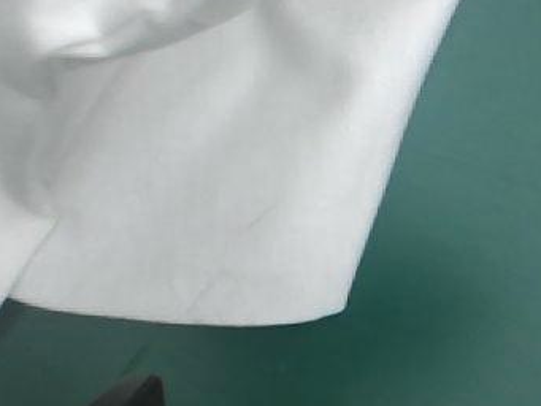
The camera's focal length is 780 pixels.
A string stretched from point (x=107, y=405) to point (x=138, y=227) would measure 10.2 centimetres.
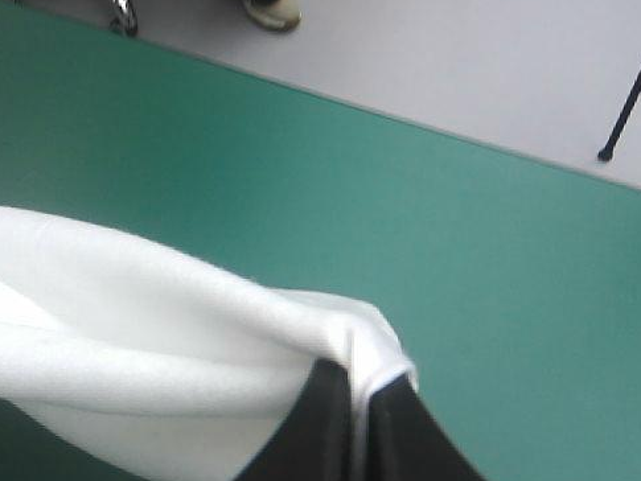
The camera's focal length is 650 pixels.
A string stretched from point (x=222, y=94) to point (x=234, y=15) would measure 117.6 centimetres.
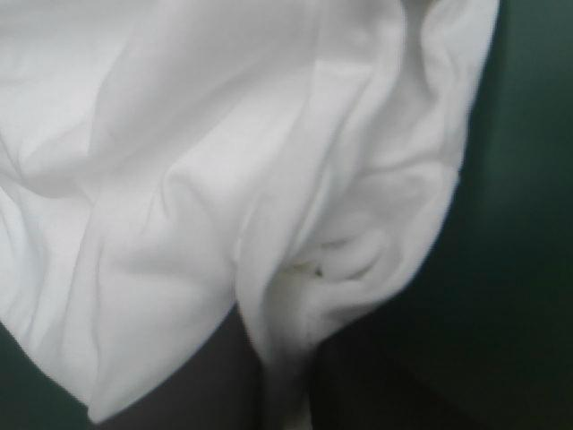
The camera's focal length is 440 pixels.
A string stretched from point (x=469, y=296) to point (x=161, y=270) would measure 7.8 centimetres.
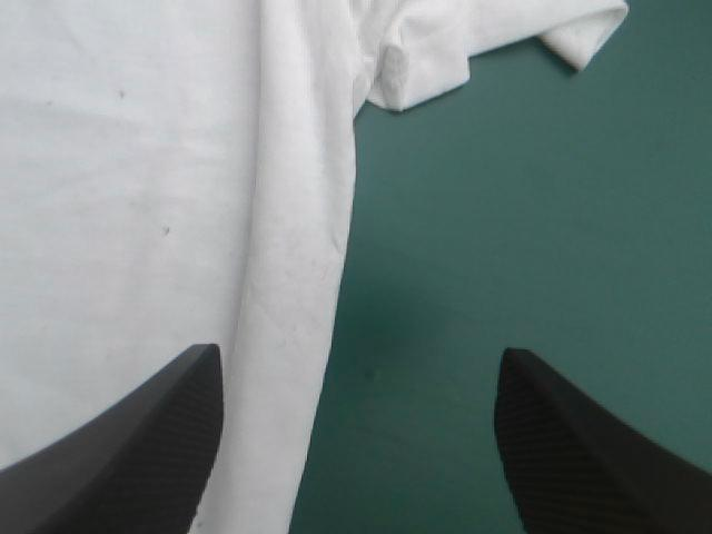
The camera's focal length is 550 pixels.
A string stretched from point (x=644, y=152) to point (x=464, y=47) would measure 8.6 centimetres.
